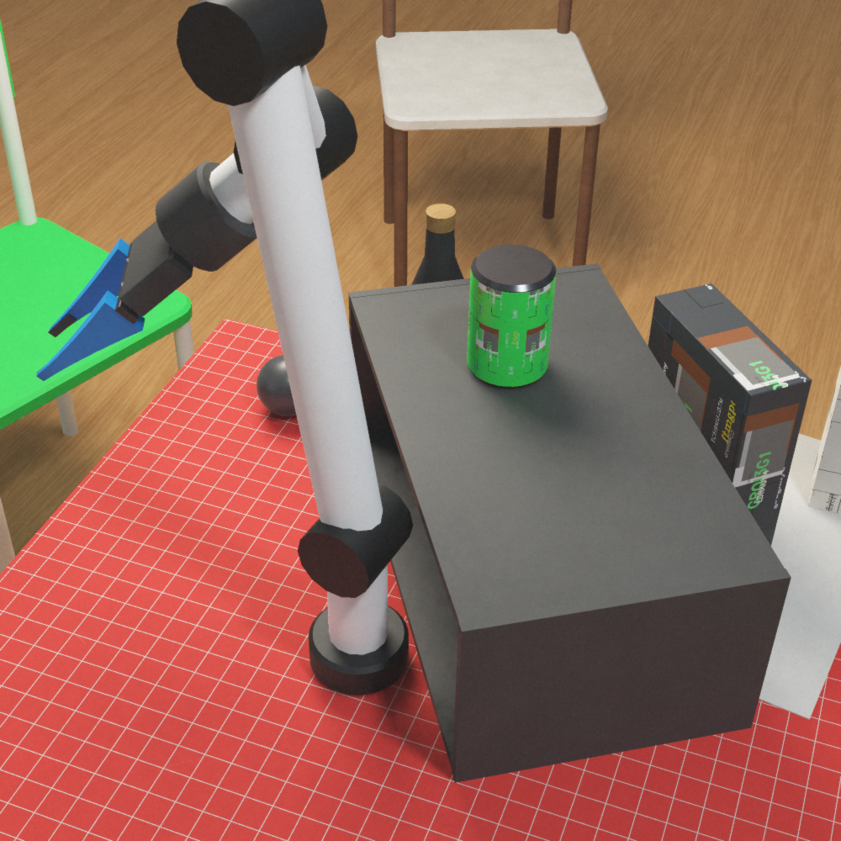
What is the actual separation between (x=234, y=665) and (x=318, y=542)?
18.8cm

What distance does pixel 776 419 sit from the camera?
45.47 inches

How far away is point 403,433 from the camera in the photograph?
114.2cm

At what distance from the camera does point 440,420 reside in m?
1.156

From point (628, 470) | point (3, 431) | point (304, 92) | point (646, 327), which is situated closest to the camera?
point (304, 92)

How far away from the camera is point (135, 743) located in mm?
1107

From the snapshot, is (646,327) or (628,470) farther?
(646,327)

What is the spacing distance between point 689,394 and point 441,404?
0.234 metres

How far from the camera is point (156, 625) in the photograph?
120.9cm

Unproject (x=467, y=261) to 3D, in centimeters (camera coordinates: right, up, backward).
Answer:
(10.6, 36.3, -302.1)

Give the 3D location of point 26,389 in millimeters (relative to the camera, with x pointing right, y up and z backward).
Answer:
(-559, 44, -1882)

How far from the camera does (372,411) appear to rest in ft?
4.591

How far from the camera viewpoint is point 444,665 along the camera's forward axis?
116.3 centimetres

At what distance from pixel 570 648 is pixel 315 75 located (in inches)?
119.51

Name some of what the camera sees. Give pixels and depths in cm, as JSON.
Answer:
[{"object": "can", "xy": [510, 315], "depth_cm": 113.9}]

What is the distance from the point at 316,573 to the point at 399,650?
11.9 cm

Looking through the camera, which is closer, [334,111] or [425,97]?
[334,111]

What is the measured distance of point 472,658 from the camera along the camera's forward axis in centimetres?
98.7
